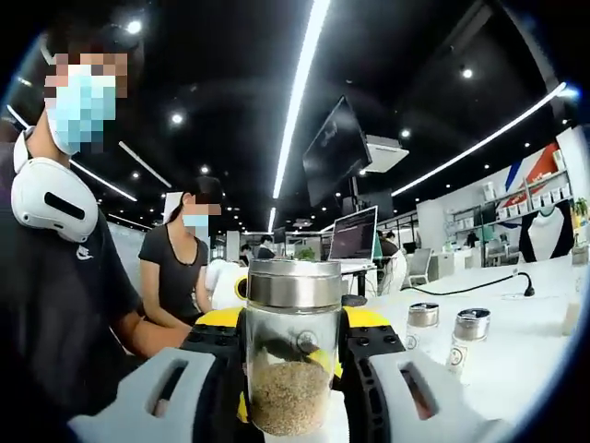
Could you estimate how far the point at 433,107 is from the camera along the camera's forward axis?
6.814 feet

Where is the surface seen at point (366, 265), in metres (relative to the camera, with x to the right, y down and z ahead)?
(0.281, 0.169, 0.696)

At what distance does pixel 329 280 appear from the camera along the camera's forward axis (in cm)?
9.3

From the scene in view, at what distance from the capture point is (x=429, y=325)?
0.550 ft

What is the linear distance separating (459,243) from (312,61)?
206.58 inches

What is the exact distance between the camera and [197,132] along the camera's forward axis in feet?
9.65

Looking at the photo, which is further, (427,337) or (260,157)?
(260,157)

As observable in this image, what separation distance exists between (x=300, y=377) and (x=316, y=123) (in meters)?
3.32

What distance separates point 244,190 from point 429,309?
536.8 cm

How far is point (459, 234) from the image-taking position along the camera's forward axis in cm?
374.0

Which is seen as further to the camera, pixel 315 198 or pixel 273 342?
pixel 315 198

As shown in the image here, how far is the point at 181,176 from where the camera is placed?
4301mm

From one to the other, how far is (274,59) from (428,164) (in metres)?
3.92

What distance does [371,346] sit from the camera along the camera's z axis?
0.209 ft

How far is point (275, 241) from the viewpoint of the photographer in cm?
474.7

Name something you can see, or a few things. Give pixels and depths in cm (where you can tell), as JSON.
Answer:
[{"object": "counter", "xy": [516, 356]}, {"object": "bottle", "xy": [293, 346], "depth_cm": 8.3}, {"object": "hanging black monitor", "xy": [339, 155], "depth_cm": 82.7}]

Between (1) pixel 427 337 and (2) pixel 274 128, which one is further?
(2) pixel 274 128

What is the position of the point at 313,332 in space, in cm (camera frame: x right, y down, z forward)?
(1.1, 5.6, 8.5)
